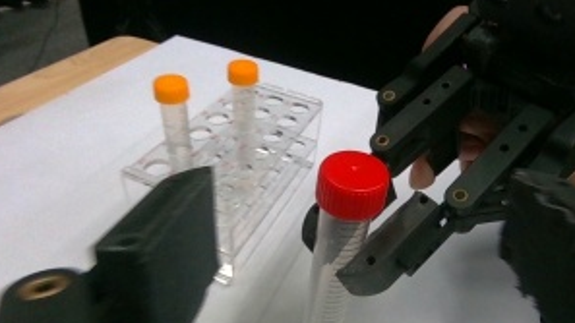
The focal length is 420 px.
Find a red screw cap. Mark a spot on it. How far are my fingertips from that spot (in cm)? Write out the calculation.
Where the fingertips would meet: pixel (357, 208), depth: about 11.4 cm
Red screw cap: pixel (353, 175), depth: about 12.2 cm
Forward = object depth - fingertip depth = 12.2 - 11.4 = 0.8 cm
Right of the fingertips: about 0.0 cm
Down from the fingertips: about -0.9 cm
Total distance = sqrt(forward^2 + right^2 + down^2) = sqrt(0.8^2 + 0.0^2 + (-0.9)^2) = 1.2 cm
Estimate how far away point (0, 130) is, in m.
0.393
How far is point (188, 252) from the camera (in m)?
0.083
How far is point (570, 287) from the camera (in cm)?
7.2
